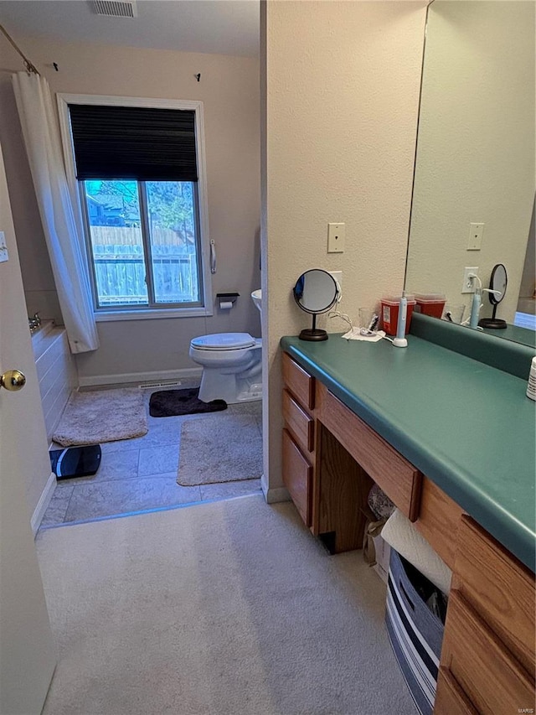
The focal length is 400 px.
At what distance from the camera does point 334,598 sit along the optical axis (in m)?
1.45

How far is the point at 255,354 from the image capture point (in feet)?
10.1

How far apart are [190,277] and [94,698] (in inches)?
117

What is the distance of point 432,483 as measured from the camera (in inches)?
32.8

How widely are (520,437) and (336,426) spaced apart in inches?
21.7

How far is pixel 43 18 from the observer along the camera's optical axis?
251 centimetres

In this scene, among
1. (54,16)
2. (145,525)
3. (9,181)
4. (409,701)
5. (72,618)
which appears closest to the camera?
(409,701)

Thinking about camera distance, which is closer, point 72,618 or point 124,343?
point 72,618

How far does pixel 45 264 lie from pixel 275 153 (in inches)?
97.1

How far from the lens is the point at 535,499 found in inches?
25.9

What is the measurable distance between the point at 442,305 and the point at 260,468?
1288mm

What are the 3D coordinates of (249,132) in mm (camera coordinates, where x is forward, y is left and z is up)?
(3260, 147, 1837)

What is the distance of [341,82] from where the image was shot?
4.96ft

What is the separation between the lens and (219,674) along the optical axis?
1.21 metres

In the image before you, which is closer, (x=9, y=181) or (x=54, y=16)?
(x=54, y=16)

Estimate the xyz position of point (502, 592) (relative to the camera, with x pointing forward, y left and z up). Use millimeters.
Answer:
(648, -381, -380)

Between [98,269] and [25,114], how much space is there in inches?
45.4

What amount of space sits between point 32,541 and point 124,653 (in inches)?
19.4

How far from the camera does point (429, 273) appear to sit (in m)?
1.69

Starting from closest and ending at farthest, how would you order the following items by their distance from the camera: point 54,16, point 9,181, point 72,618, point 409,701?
point 409,701 < point 72,618 < point 54,16 < point 9,181

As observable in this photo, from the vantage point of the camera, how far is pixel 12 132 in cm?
288

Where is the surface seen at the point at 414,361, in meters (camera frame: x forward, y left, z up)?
(1.38, -0.50, -0.01)
